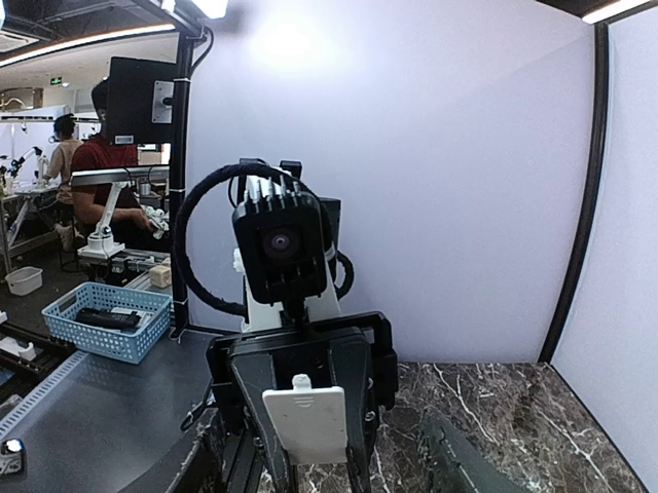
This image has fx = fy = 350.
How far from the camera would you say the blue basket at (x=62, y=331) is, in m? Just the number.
0.668
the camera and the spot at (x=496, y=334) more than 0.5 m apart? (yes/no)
Yes.
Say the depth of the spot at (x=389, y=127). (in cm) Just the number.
71.5
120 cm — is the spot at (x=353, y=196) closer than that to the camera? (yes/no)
Yes.
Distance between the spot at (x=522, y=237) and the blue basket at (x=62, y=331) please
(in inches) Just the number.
45.1
